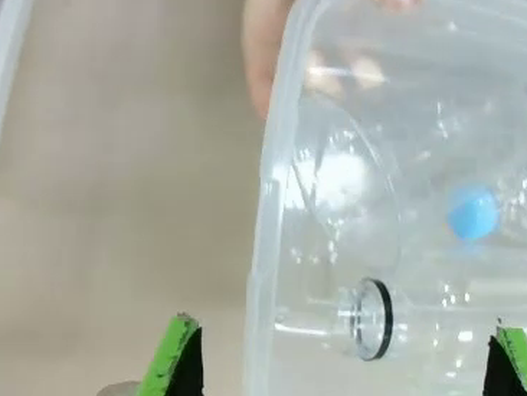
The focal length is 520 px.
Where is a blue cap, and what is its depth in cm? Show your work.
Location: (474, 215)
Opposite edges: (473, 186), (473, 239)
Size in the image = 239 - 186 = 53 px
Real size: about 2.9 cm
Depth = focal length * real size / size in the image = 520 * 2.9 / 53 = 28.5 cm
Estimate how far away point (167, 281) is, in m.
0.389
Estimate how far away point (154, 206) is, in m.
0.379
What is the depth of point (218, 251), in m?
0.397
